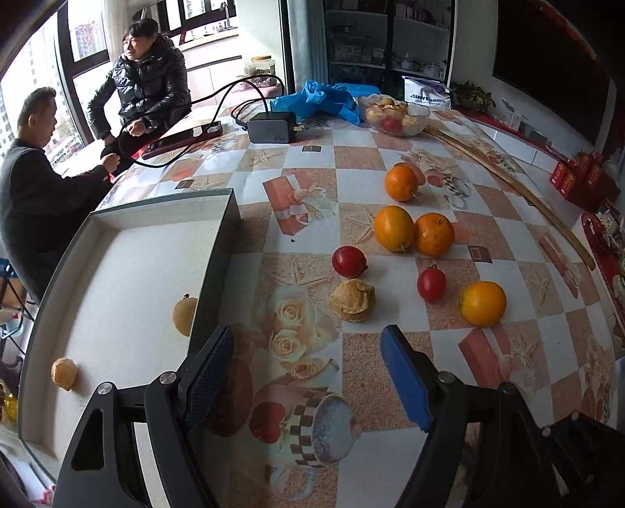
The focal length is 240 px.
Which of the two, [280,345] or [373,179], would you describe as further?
[373,179]

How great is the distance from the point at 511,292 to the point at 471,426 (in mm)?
126

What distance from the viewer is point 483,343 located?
0.138 m

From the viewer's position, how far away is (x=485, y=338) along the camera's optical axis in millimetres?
140

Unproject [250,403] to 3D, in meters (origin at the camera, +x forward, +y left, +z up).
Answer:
(0.126, 0.034, -0.083)

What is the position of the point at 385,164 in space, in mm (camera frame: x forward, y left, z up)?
(273, -100, 129)

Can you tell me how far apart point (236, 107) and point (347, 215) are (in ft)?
1.392

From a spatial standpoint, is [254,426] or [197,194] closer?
[254,426]

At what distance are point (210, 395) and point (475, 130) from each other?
625 millimetres

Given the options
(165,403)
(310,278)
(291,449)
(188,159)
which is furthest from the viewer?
(188,159)

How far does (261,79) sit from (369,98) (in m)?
0.973

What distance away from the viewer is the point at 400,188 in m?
0.209

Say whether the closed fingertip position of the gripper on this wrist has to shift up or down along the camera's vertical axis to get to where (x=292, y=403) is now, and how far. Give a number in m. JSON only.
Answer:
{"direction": "down", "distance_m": 0.047}

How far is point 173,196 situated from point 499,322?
1.035ft

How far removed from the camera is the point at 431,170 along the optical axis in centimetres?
26.6

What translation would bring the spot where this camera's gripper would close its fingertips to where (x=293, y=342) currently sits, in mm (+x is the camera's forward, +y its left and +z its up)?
(19, 8, -14)

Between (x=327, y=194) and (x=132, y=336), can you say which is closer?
(x=132, y=336)

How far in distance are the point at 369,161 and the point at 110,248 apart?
33.4 cm

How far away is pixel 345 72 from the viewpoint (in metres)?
1.292

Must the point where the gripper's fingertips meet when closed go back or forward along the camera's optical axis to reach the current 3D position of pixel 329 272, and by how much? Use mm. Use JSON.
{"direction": "forward", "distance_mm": 51}

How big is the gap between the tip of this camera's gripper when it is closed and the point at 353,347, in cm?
3.9

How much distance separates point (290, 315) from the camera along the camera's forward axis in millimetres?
161

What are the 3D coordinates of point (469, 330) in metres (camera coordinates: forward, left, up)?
(0.146, -0.122, -0.048)

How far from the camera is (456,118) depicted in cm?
41.5

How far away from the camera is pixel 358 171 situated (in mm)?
263

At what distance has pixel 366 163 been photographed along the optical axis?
0.274 meters

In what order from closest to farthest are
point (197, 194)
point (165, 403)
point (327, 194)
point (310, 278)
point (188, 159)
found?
point (165, 403), point (310, 278), point (197, 194), point (327, 194), point (188, 159)
